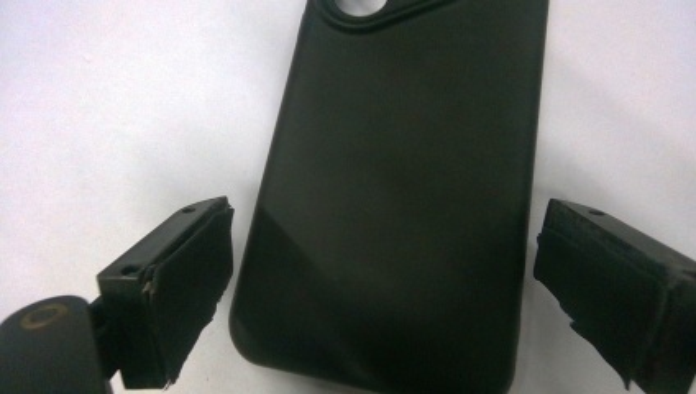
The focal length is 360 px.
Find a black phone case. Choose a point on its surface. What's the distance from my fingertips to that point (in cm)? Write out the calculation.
Where the fingertips would meet: at (375, 217), depth ≈ 11.2 cm
Black phone case: at (375, 307), depth ≈ 8.5 cm
Forward = object depth − fingertip depth = 8.5 − 11.2 = -2.7 cm
Right of the fingertips ≈ -0.2 cm
Down from the fingertips ≈ 2.0 cm
Straight-line distance = √(forward² + right² + down²) = √((-2.7)² + (-0.2)² + 2.0²) = 3.4 cm
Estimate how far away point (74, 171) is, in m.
0.116
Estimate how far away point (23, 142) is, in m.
0.119
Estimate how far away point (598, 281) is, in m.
0.068
